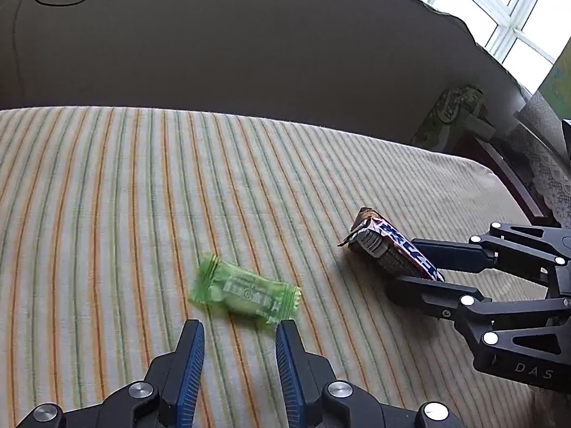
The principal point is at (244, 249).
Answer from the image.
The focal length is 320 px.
Determine the vector, in inches, from the camera's origin to the bar, with components along x right, y down, z forward.
(3.3, 0.0, 6.3)
What is the position of the small green candy packet expressed in the camera frame? Axes: x right, y down, z forward. Answer in inches.
(0.1, 0.8, 5.4)
